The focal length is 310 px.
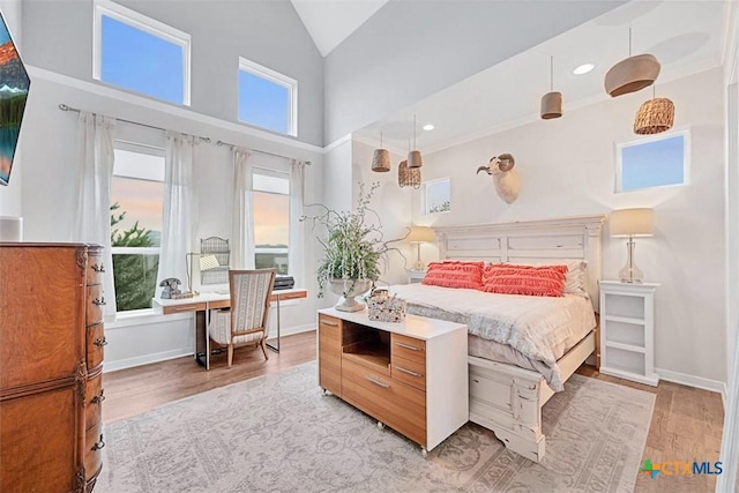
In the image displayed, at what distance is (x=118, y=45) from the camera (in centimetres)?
344

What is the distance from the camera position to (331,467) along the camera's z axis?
1.75 metres

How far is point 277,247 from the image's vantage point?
183 inches

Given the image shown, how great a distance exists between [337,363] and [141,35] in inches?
171

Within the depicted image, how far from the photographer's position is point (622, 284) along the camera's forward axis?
2.93 metres

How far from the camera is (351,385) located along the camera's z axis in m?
2.31

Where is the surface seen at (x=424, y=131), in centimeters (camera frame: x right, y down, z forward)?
(79, -166, 442)

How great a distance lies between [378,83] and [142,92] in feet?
9.25

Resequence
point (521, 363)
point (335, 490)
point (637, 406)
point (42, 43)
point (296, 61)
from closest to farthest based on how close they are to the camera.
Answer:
point (335, 490) < point (521, 363) < point (637, 406) < point (42, 43) < point (296, 61)

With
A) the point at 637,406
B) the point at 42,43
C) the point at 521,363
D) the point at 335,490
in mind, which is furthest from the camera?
the point at 42,43

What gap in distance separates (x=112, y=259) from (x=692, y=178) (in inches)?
227

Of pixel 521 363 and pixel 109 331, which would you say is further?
pixel 109 331

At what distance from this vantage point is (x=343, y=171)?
4.70 metres

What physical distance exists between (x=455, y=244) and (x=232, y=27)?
4345mm

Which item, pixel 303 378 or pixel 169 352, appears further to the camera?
pixel 169 352

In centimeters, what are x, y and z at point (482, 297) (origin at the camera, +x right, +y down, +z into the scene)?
(106, 48, 290)

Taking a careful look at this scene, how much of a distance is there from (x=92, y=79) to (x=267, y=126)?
1939mm

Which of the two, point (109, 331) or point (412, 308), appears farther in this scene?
point (109, 331)

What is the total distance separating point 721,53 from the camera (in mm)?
2588

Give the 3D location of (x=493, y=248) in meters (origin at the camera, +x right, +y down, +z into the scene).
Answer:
(1.67, 0.03, 4.14)

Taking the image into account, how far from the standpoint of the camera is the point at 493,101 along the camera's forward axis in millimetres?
3547

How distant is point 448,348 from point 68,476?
190 cm

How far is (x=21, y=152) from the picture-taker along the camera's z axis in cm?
281
